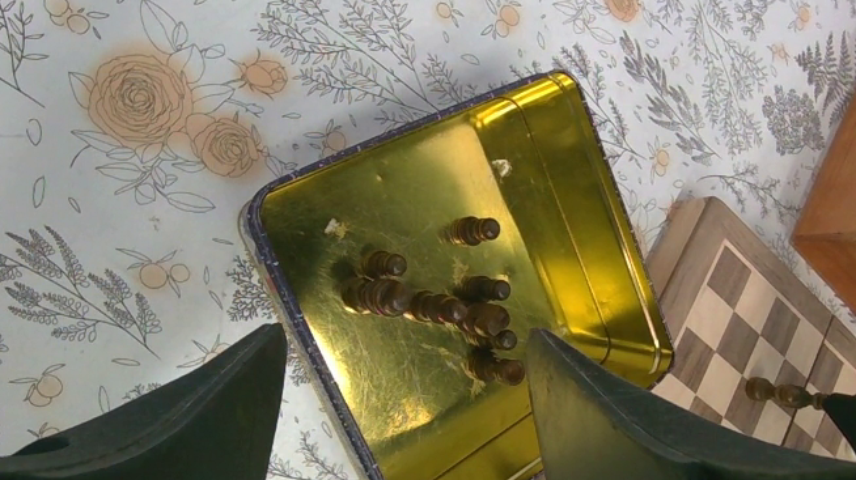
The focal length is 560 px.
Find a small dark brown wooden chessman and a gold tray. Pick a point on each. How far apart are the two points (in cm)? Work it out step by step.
Small dark brown wooden chessman: pixel (473, 229), depth ≈ 29.1 cm
Gold tray: pixel (500, 160), depth ≈ 31.1 cm
Offset across the image ≈ 4.3 cm
Depth offset = 31.1 − 29.1 = 2.0 cm
Straight-line distance = √(offset across the image² + depth offset²) = √(4.3² + 2.0²) = 4.7 cm
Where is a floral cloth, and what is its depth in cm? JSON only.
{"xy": [102, 84], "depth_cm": 23.8}
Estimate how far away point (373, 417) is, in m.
0.281
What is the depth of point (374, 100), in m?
0.287
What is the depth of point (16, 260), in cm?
22.5
